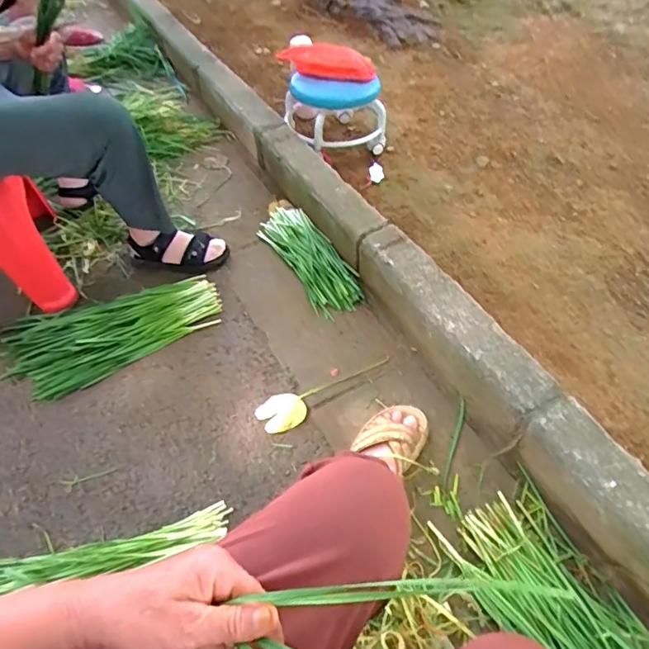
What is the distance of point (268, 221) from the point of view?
126.4 centimetres

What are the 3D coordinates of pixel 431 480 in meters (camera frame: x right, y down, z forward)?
(0.181, 0.263, 0.868)

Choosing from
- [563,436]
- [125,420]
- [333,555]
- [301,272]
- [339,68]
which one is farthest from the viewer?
[339,68]

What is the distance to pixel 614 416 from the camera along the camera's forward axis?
0.911 meters

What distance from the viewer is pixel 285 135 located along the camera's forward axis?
1303mm

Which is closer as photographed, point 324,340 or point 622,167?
point 324,340

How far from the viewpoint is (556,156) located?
141.7 centimetres

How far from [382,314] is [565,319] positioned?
36.6 cm

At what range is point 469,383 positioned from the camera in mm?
915

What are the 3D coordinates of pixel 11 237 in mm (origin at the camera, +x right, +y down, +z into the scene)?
(-623, -173, 1022)

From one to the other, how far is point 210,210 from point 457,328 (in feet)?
2.519

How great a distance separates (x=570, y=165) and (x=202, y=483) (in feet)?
4.078

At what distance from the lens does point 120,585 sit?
312 mm

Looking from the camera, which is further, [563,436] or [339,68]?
[339,68]

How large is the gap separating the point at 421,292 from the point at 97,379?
66.3cm

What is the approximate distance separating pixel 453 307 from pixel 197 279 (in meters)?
0.576

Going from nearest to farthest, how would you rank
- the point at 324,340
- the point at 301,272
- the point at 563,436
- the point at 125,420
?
1. the point at 563,436
2. the point at 125,420
3. the point at 324,340
4. the point at 301,272

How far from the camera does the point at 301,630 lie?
14.23 inches

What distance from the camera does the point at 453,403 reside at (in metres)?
0.970

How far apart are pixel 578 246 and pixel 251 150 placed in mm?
889

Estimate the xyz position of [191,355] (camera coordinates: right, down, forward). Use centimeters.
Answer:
(-27.4, 6.4, 105.8)

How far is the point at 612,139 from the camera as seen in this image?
148.4 cm
